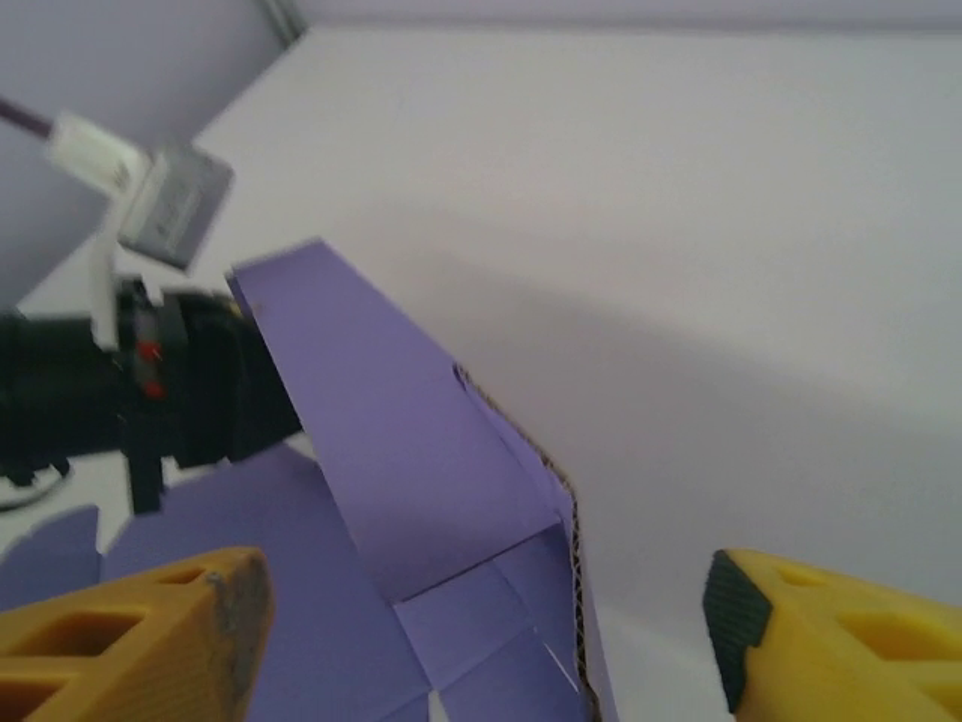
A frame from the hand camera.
For the paper box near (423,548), what's the left/right correction for the gripper? Tell me briefly.
From here, 0.6 in left.
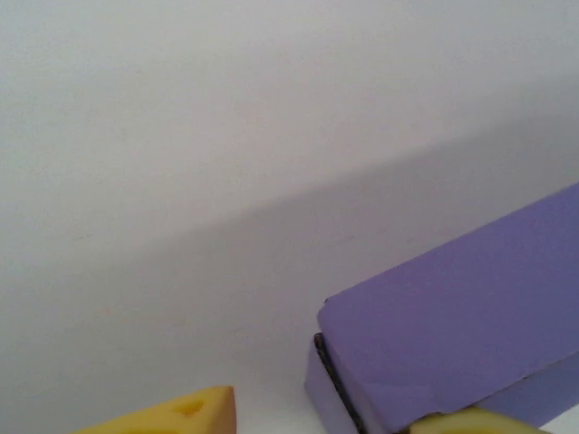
For the paper box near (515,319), what's the left/right correction for the gripper? Tell me briefly.
From here, 1.6 in right.
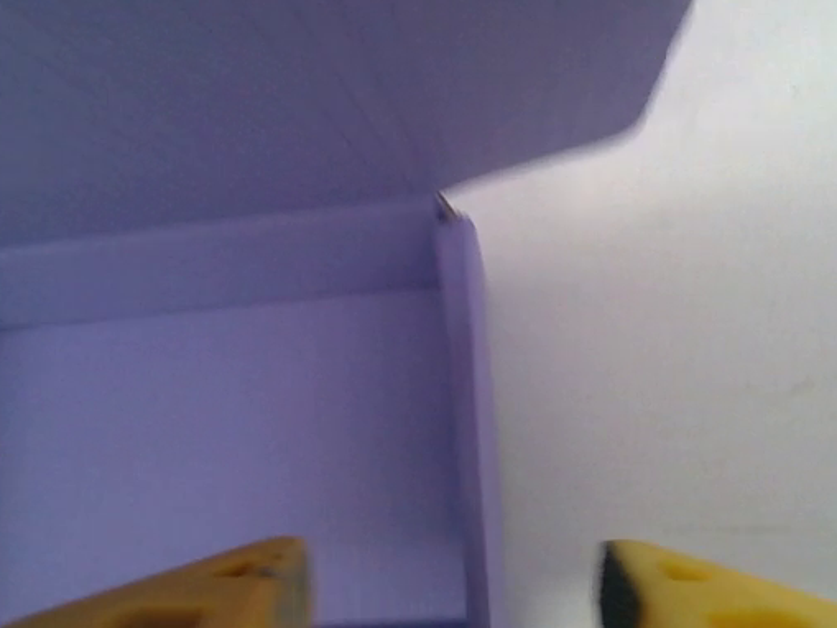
For the box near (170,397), what's the left/right correction for the gripper? Tell me briefly.
From here, 3.1 in left.
